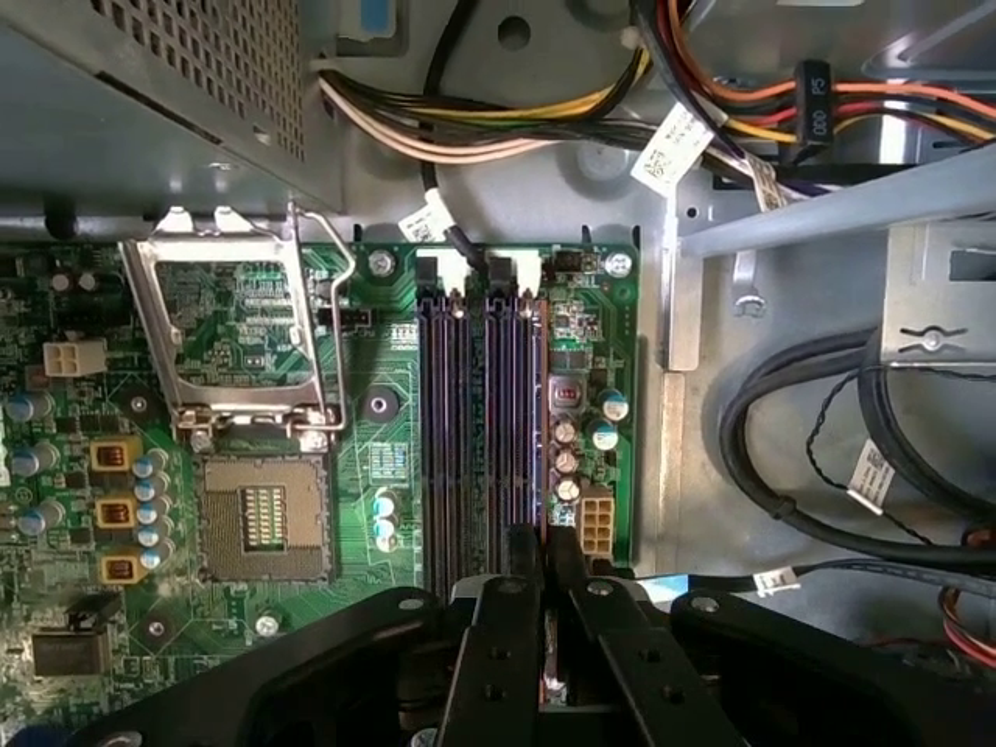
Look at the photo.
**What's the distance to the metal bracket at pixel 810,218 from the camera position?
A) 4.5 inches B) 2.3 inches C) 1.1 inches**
A

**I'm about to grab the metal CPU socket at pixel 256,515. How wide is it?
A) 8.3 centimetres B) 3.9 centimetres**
B

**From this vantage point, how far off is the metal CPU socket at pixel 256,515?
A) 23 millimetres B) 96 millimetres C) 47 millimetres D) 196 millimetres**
D

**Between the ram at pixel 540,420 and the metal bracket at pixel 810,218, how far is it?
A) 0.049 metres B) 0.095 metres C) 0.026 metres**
B

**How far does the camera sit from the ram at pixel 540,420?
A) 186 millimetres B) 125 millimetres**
A

